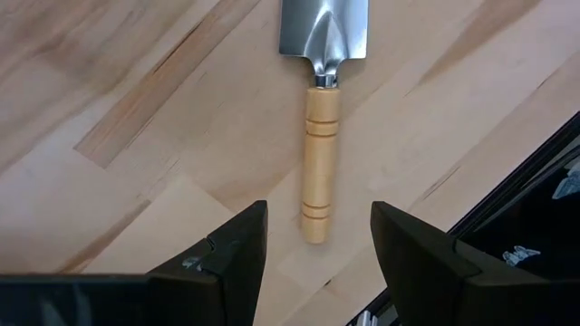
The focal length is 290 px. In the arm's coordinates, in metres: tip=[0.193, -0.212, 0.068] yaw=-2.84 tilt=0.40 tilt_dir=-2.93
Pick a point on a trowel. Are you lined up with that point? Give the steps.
Trowel: pixel (323, 163)
Going straight down, the gripper lands at: (265, 159)
Offset right in the picture ≈ 0.029 m
Offset up in the picture ≈ -0.002 m
Picture right, in the arm's axes = (cos(yaw), sin(yaw)) = (cos(-2.84), sin(-2.84)) = (-0.955, -0.297)
Picture up, in the arm's axes = (-sin(yaw), cos(yaw)) = (0.297, -0.955)
Move = offset right · picture right + offset up · picture up = 0.029 · (-0.955, -0.297) + (-0.002) · (0.297, -0.955) = (-0.028, -0.007) m
Goal = tip + move = (0.193, -0.212) + (-0.028, -0.007) = (0.165, -0.219) m
Length of the move = √((-0.028)² + (-0.007)²) = 0.029 m
Lined up (within 0.02 m)? 0.029 ≥ 0.02, so no
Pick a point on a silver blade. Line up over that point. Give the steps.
Silver blade: pixel (323, 33)
Going straight down, the gripper lands at: (265, 159)
Offset right in the picture ≈ 0.029 m
Offset up in the picture ≈ 0.065 m
Picture right, in the arm's axes = (cos(yaw), sin(yaw)) = (cos(-2.84), sin(-2.84)) = (-0.955, -0.297)
Picture up, in the arm's axes = (-sin(yaw), cos(yaw)) = (0.297, -0.955)
Move = offset right · picture right + offset up · picture up = 0.029 · (-0.955, -0.297) + 0.065 · (0.297, -0.955) = (-0.008, -0.071) m
Goal = tip + move = (0.193, -0.212) + (-0.008, -0.071) = (0.185, -0.283) m
Length of the move = √((-0.008)² + (-0.071)²) = 0.071 m
Lined up to begin with (within 0.02 m)? 0.071 ≥ 0.02, so no
